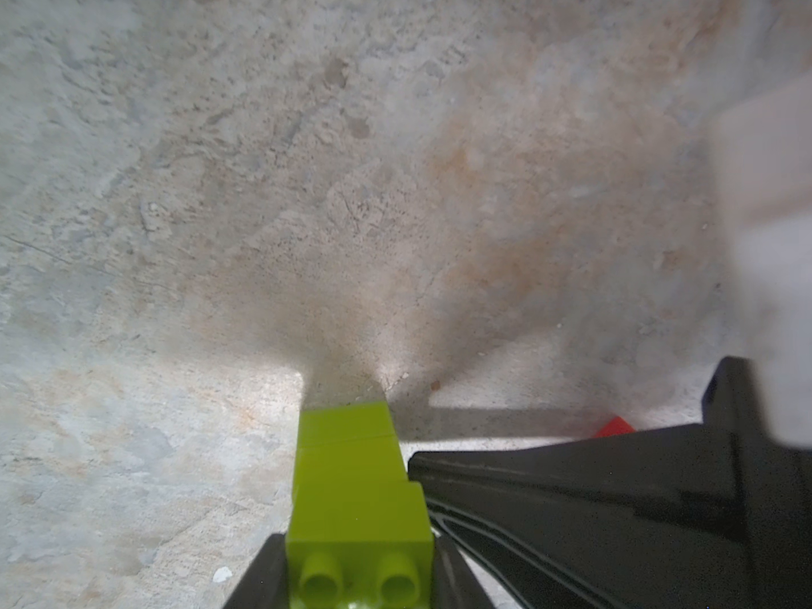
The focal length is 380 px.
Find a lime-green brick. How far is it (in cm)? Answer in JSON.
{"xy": [358, 532], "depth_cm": 8.4}
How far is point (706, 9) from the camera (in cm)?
9.8
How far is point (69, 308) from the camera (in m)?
0.11
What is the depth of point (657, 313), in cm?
13.1
